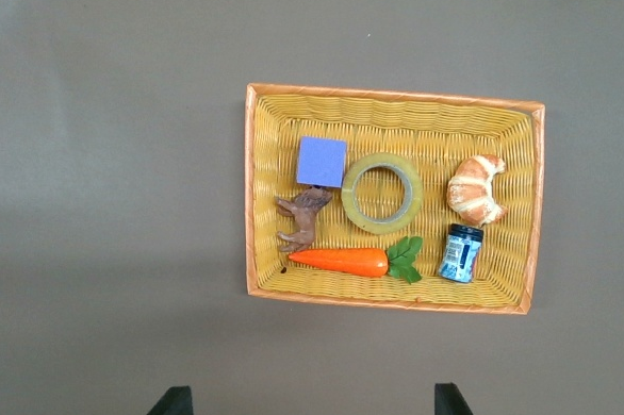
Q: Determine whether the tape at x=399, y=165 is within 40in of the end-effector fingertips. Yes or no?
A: yes
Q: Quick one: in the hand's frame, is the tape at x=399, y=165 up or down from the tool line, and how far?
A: up by 4.5in
